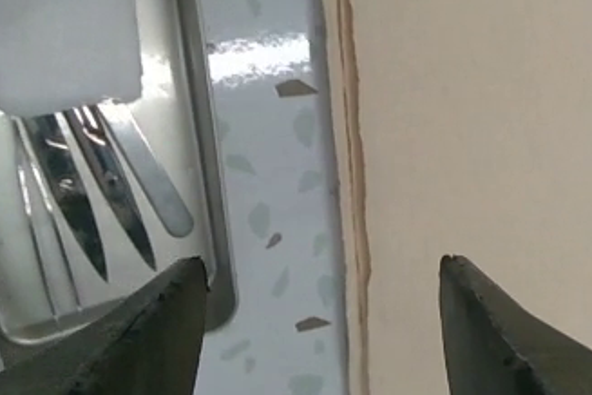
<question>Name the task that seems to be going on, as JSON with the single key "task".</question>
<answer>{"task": "handling cutlery on a tray"}</answer>
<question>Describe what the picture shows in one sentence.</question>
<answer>Two dark gripper fingers reach in over a metal tray of shiny utensils, a pale speckled surface and a flat tan sheet that looks like cardboard.</answer>
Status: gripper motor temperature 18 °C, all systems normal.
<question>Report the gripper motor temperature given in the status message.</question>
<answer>The gripper motor temperature is 18 °C.</answer>
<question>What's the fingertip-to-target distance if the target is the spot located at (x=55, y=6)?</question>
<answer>132 millimetres</answer>
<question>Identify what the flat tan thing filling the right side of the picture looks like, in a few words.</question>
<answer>a sheet of cardboard</answer>
